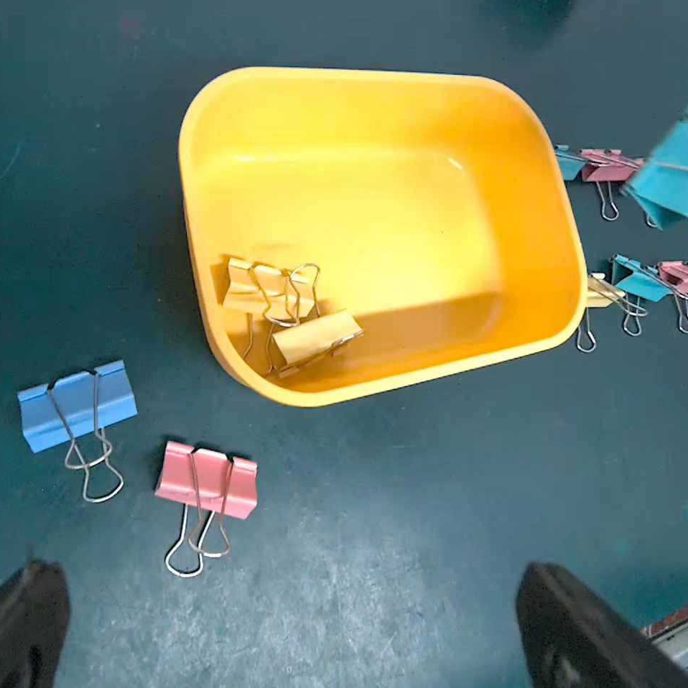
To centre the blue clip at (x=68, y=396) by trimming the frame, which side should I trim, right or left?
Options: right | left
right
Panning which way, left or right, would carry the pink binder clip at (x=207, y=480) out of view before it ever reaches the centre?
Options: left | right
right
Sweeping your eyes right to left across the picture, which one do you see second, the blue clip at (x=68, y=396) or the pink binder clip at (x=207, y=480)?
Options: the blue clip | the pink binder clip
the blue clip
